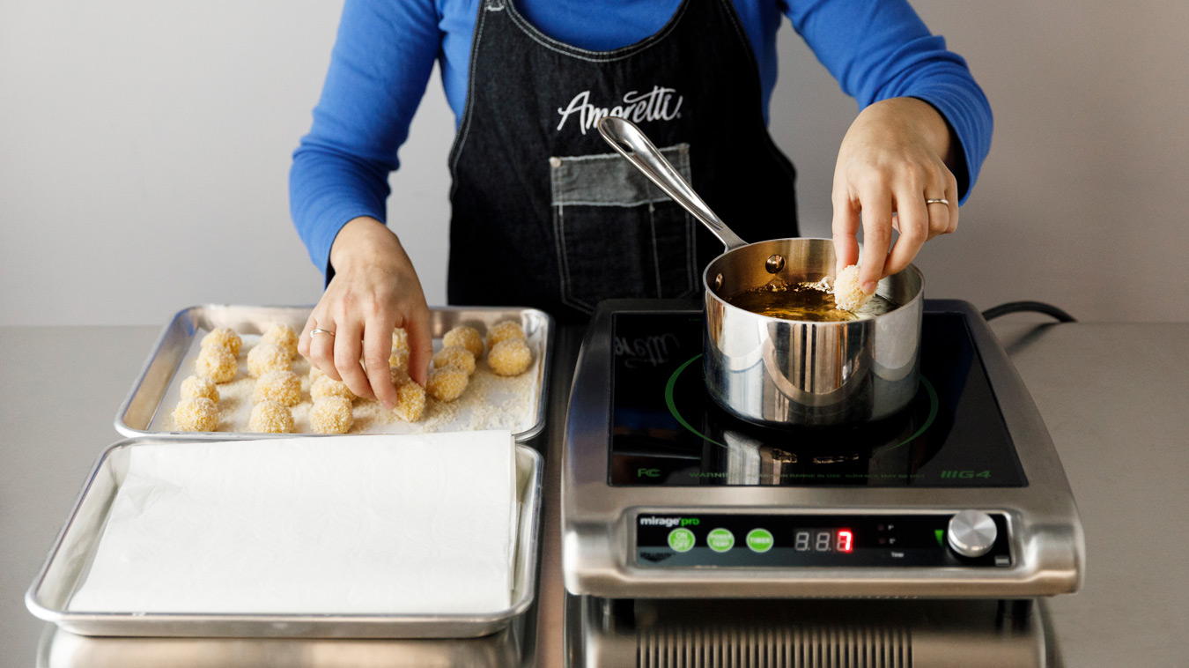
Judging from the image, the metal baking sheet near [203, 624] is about 0.32m long.
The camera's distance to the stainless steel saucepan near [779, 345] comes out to 0.89m.
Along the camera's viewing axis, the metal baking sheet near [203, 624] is 0.87m out.
